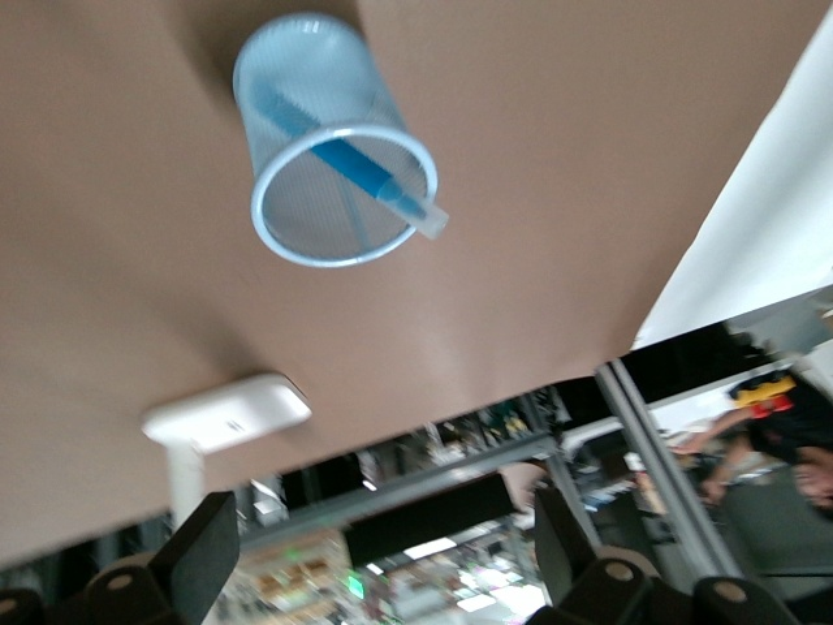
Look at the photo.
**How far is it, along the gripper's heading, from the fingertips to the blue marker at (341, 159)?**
4.0 inches

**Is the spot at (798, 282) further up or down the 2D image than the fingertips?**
up

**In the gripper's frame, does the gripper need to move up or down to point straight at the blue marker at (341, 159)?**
up

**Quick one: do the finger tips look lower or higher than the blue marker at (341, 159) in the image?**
lower

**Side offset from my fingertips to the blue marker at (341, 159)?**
1.1 inches left

